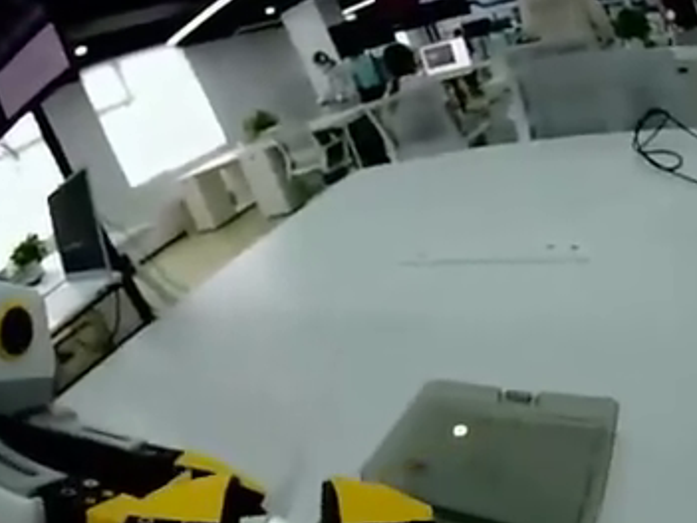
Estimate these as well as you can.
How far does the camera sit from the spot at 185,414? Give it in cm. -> 45 cm
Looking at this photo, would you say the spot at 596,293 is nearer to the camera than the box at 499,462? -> no
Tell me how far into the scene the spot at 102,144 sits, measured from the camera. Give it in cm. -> 431 cm
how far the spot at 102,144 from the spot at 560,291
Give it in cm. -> 522 cm
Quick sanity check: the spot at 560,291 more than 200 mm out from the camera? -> yes
